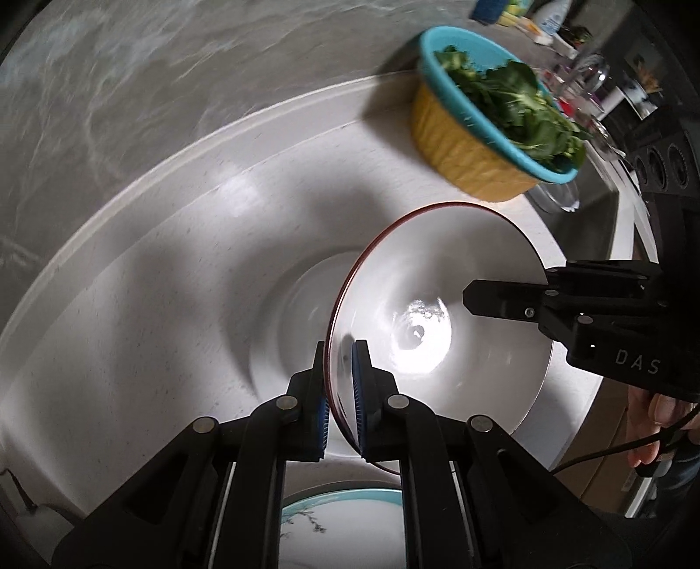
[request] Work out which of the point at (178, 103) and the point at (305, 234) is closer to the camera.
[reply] the point at (178, 103)
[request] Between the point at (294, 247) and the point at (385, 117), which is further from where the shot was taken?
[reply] the point at (385, 117)
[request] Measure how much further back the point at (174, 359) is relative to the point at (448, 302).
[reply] roughly 67mm
